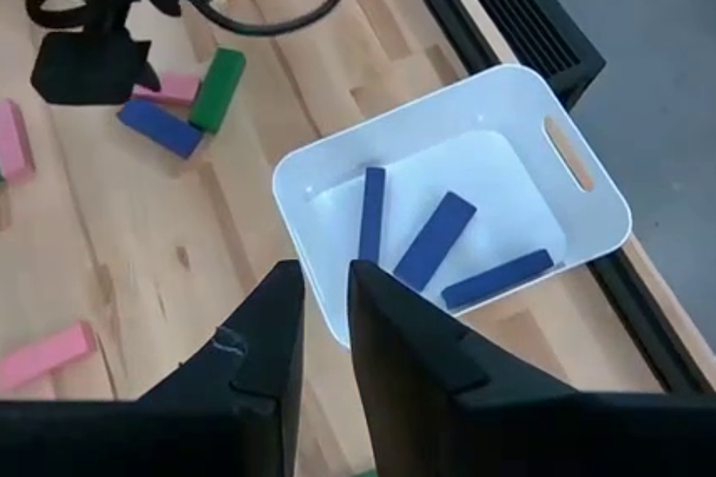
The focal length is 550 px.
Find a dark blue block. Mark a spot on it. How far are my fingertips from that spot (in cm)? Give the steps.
Where the fingertips would meet: at (335, 288), depth ~ 10.9 cm
Dark blue block: at (522, 268), depth ~ 37.0 cm
Forward = object depth - fingertip depth = 37.0 - 10.9 = 26.1 cm
Right of the fingertips ~ 15.3 cm
Down from the fingertips ~ 3.1 cm
Distance = sqrt(forward**2 + right**2 + down**2) = sqrt(26.1**2 + 15.3**2 + 3.1**2) = 30.4 cm
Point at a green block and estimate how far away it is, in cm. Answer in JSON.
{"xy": [213, 99], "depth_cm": 46.2}
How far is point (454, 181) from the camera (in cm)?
42.0
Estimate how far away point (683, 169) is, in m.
1.23
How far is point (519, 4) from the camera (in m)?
0.80
